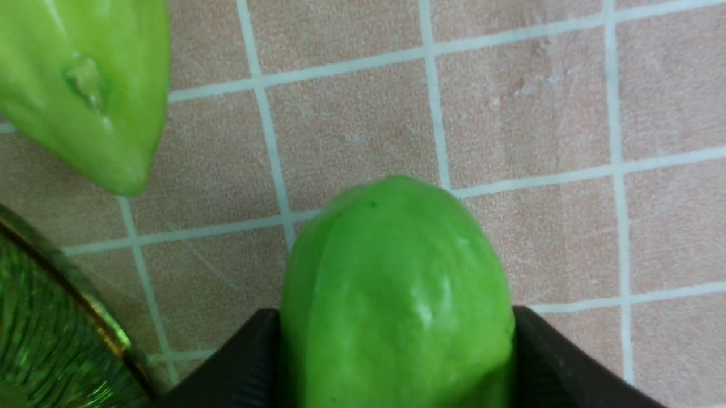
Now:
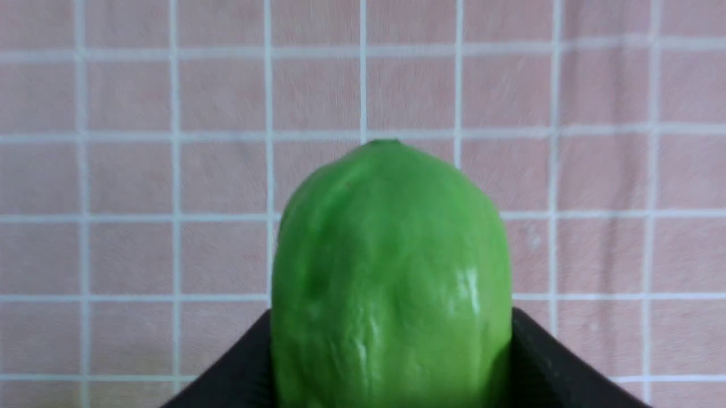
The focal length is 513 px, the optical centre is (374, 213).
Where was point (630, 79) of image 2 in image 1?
out of view
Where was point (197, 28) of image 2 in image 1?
out of view
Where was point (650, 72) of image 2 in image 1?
out of view
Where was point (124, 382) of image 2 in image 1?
out of view
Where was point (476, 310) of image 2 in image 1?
moved
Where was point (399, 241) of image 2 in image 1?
moved
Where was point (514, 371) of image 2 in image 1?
on the gripper
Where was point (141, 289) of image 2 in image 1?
out of view
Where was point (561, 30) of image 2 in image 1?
out of view
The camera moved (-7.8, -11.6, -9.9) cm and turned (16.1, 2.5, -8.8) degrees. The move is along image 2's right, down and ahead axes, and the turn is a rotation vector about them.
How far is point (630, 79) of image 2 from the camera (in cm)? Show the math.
Same point in image 1: out of view, so can't triangulate
Estimated depth: about 23.7 cm
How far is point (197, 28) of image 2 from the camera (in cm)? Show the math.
Same point in image 1: out of view, so can't triangulate
Estimated depth: about 24.1 cm
